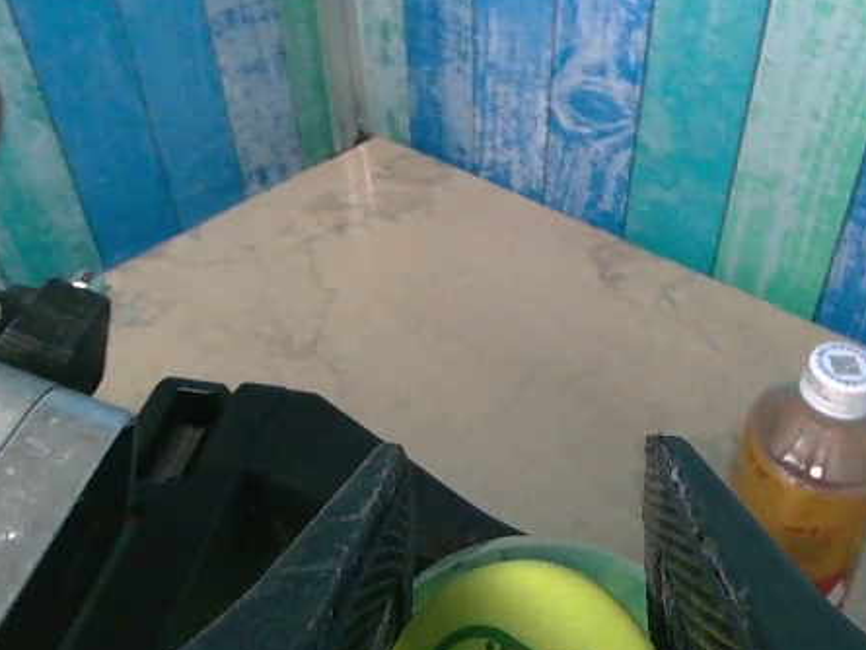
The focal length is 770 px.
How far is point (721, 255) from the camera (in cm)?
67.5
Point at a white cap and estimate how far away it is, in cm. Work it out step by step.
Pixel: (841, 372)
Endpoints: (828, 415), (852, 345)
Span in the image = sqrt((852 - 828)^2 + (415 - 345)^2) = 74 px
Actual span ≈ 3.3 cm
Depth = focal length * actual span / span in the image = 770 * 3.3 / 74 = 34.3 cm
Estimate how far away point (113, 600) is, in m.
0.123
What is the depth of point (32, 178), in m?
0.653
